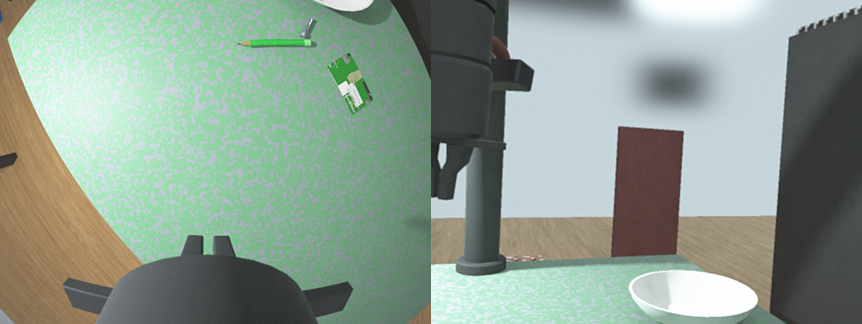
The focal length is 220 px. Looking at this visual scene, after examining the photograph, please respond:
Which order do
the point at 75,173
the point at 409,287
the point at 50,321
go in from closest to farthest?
the point at 75,173 < the point at 409,287 < the point at 50,321

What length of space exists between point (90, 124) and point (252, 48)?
0.270 m

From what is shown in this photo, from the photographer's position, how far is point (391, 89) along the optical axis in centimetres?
27.1

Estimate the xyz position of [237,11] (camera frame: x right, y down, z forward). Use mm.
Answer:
(31, -218, 259)

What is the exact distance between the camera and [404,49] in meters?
0.252

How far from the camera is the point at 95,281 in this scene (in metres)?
1.192

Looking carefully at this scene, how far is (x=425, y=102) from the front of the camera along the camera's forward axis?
269 mm

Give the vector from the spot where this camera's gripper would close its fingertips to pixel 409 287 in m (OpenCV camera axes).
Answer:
(0.565, 0.319, 0.257)

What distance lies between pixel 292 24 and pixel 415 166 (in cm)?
35.6

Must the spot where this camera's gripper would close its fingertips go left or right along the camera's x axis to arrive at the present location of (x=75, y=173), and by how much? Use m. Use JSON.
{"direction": "left", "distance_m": 0.236}

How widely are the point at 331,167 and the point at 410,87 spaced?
0.775ft

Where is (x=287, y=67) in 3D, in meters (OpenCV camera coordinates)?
(0.102, -0.133, 0.275)

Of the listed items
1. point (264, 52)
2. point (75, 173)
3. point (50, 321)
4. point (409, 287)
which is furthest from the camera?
point (50, 321)

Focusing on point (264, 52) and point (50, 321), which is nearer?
point (264, 52)

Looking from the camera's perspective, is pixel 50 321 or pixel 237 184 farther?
pixel 50 321

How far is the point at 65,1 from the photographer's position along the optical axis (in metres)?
0.251

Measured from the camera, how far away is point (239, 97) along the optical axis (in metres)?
0.286

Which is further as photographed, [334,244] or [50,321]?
[50,321]

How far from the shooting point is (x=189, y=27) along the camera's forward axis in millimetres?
266

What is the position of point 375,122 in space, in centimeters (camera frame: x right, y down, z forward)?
(26.3, -6.5, 28.5)

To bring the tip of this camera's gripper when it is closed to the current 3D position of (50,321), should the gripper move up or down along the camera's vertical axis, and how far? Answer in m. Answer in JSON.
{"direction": "down", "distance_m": 1.731}

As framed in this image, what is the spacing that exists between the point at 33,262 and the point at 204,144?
197.6cm

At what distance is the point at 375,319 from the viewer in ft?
1.283

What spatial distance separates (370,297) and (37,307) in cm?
281.6

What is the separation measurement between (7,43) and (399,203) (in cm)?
216.0

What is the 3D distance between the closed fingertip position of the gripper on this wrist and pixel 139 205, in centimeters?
24.5

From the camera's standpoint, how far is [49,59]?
0.275 meters
